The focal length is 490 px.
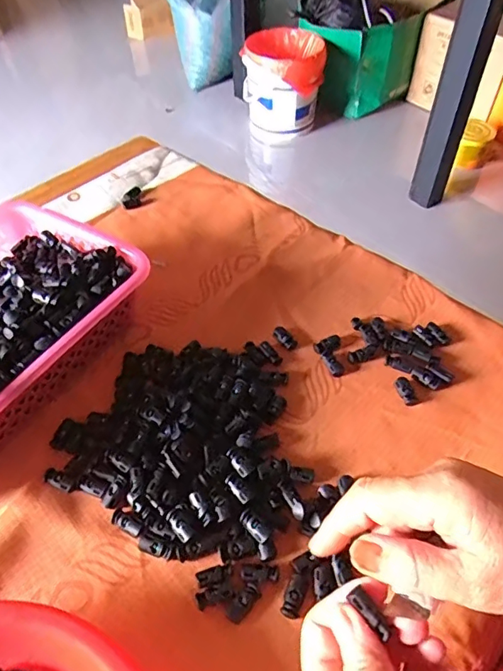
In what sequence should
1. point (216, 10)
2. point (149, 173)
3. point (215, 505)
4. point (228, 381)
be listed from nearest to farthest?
1. point (215, 505)
2. point (228, 381)
3. point (149, 173)
4. point (216, 10)

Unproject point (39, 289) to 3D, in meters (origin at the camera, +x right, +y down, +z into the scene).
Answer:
(-0.192, -0.042, 0.446)

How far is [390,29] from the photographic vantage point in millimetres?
1617

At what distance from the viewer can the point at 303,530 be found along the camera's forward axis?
0.377 metres

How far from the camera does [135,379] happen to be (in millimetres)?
469

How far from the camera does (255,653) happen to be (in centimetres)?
32.8

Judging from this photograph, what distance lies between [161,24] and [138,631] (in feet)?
7.718

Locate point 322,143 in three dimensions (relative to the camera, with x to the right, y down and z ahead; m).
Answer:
(0.254, -0.691, 1.775)

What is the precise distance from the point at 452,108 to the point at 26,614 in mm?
1185

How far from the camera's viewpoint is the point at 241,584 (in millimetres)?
352

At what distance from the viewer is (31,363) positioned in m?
0.399

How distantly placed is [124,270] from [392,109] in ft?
5.458

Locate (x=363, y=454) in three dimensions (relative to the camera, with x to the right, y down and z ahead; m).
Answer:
(0.096, 0.102, 0.424)

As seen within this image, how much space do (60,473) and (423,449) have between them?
0.309 metres

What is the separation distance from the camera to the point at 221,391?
44.5 cm

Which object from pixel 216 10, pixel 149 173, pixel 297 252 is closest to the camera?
pixel 297 252

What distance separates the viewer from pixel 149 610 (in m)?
0.349

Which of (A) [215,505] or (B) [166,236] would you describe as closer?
(A) [215,505]

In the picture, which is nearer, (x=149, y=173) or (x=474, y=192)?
(x=149, y=173)

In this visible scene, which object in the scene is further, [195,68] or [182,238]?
[195,68]

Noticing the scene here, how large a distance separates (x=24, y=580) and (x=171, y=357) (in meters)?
0.222

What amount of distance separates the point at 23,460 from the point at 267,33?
1.570m

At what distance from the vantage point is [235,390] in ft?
1.466
